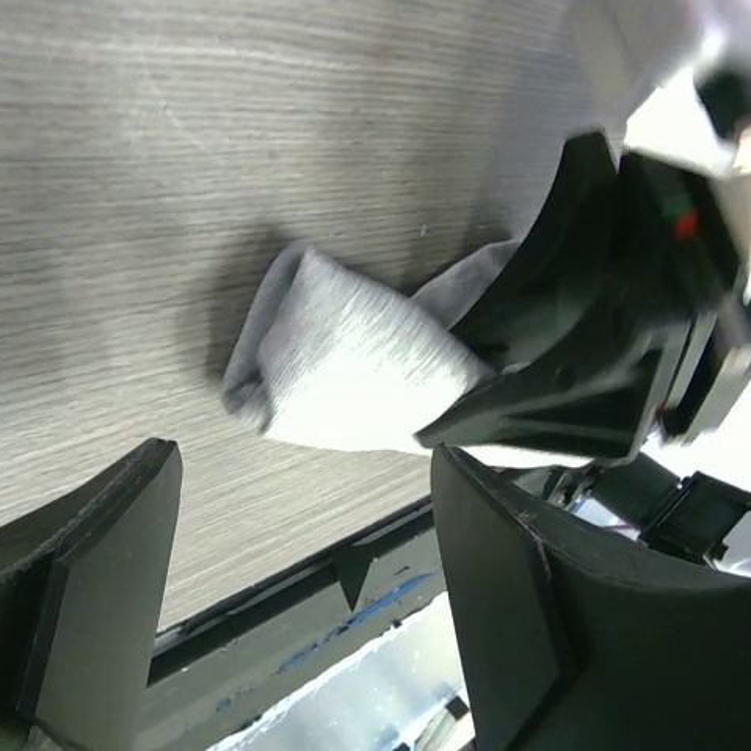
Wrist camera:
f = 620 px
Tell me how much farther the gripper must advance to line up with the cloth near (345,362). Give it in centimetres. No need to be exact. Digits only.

5

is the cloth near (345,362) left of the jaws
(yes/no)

no

